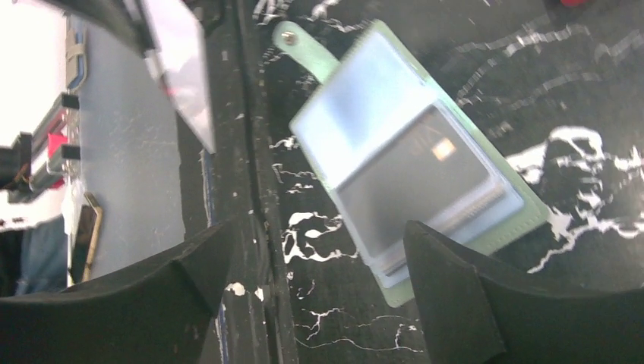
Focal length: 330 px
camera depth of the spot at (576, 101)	15.5 centimeters
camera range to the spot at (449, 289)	9.4 centimeters
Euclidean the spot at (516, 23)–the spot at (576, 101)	5.3 centimeters
